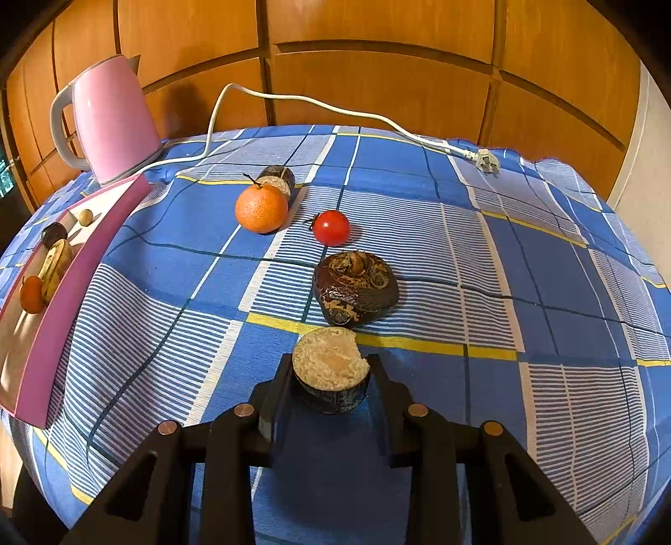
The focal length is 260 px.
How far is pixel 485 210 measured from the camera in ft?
0.711

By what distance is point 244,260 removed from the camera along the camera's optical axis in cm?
17.5

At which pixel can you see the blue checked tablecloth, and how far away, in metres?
(524,273), 0.166 metres

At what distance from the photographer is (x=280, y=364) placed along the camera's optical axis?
0.341ft

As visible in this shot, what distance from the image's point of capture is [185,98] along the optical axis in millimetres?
349

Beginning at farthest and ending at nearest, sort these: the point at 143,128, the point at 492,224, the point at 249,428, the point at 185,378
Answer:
the point at 143,128, the point at 492,224, the point at 185,378, the point at 249,428

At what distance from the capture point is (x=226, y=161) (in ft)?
0.951

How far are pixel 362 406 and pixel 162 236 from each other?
8.37 inches

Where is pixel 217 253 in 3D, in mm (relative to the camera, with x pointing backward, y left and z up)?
(-181, 85, 30)

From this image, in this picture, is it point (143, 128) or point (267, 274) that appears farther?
point (143, 128)

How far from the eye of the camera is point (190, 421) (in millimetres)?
101

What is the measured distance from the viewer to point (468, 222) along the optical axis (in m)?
0.202

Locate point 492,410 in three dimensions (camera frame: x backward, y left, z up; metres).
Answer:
(-0.103, -0.083, -0.061)

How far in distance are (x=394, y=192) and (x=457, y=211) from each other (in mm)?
63

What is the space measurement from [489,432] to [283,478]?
0.274ft

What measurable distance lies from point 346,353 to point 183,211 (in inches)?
8.46

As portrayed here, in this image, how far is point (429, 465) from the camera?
0.165 ft
